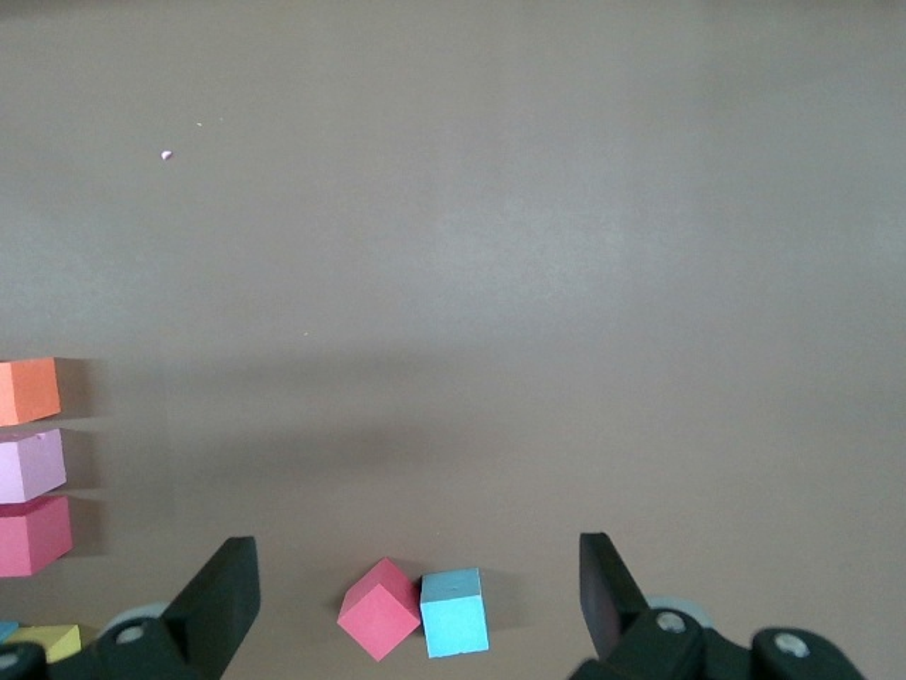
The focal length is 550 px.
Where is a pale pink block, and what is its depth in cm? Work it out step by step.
Position in the image: (33, 468)
Opposite edges: (29, 434), (33, 496)
Apparent span = sqrt((33 - 29)^2 + (496 - 434)^2) = 62 px
Real span ≈ 6.2 cm
Depth = focal length * real span / apparent span = 550 * 6.2 / 62 = 55.0 cm
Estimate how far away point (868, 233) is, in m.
0.577
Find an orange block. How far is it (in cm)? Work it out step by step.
Position in the image: (30, 393)
Opposite edges: (24, 360), (31, 419)
Apparent span = sqrt((31 - 24)^2 + (419 - 360)^2) = 59 px
Real span ≈ 5.8 cm
Depth = focal length * real span / apparent span = 550 * 5.8 / 59 = 54.1 cm
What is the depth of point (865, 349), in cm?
58.8
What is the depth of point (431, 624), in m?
0.546
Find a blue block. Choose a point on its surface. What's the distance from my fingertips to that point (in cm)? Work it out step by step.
Where the fingertips would meet: pixel (420, 541), depth ≈ 16.4 cm
Blue block: pixel (455, 622), depth ≈ 54.6 cm
Forward = object depth - fingertip depth = 54.6 - 16.4 = 38.2 cm
Right of the fingertips ≈ 1.0 cm
Down from the fingertips ≈ 22.1 cm
Total distance = sqrt(forward^2 + right^2 + down^2) = sqrt(38.2^2 + 1.0^2 + 22.1^2) = 44.1 cm
